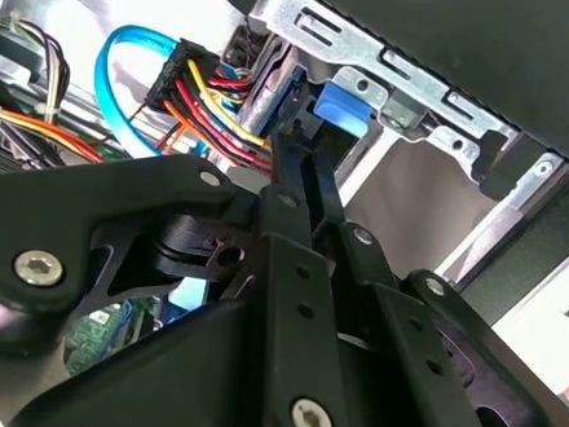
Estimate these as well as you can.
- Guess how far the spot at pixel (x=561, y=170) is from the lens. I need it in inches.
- 6.0 in
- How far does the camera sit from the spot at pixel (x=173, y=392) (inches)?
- 2.6 in
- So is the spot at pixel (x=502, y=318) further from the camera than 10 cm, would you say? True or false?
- true
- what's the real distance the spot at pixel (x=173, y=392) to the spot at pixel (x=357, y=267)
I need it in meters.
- 0.058 m
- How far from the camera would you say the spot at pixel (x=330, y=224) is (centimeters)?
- 13.2 cm
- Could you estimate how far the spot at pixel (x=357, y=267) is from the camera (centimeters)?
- 11.5 cm
